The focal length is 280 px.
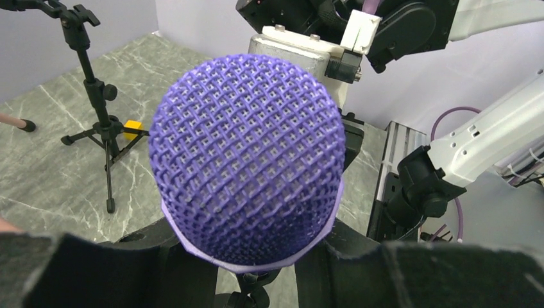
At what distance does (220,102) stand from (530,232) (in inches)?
28.85

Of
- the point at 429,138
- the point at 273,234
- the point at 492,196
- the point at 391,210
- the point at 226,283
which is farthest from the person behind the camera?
the point at 429,138

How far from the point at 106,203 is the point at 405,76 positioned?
2.118ft

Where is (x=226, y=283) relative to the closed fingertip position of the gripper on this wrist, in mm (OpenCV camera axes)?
(-56, 159, 231)

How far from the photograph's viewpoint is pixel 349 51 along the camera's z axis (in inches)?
5.48

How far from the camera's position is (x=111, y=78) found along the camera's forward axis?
2.036 feet

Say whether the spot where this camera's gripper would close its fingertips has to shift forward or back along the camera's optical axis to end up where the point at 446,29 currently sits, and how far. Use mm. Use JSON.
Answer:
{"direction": "forward", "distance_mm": 67}

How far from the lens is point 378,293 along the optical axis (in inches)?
1.55

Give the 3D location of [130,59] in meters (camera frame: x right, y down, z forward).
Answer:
(-0.348, -0.238, 0.680)

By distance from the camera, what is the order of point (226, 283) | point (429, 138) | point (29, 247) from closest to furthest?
point (29, 247) < point (226, 283) < point (429, 138)

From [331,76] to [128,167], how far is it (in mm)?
438

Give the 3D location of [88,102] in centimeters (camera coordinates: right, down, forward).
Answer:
(-37.1, -10.9, 55.8)

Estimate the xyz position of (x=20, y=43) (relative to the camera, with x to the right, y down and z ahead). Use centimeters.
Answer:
(-46.7, -20.8, 50.9)

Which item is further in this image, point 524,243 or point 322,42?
point 524,243

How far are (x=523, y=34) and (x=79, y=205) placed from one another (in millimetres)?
808

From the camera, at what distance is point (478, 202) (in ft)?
1.890

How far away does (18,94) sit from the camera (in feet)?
1.758

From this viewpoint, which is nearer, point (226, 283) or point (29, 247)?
point (29, 247)

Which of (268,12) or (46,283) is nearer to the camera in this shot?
(46,283)

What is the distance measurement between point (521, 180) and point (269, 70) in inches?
31.65

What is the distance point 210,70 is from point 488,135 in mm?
390

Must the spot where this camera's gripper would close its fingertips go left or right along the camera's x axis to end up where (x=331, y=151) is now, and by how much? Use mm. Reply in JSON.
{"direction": "right", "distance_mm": 19}

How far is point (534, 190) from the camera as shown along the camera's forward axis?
2.070 ft

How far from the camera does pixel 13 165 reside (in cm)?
43.6

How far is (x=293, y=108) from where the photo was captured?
62 millimetres

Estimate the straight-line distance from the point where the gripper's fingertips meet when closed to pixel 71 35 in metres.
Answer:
0.309

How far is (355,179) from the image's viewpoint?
556mm
